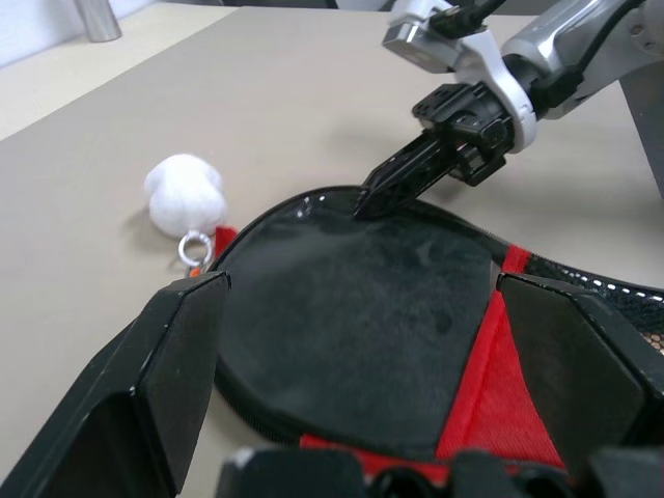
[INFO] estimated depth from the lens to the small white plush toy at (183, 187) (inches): 10.5
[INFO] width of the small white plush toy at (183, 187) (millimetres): 47
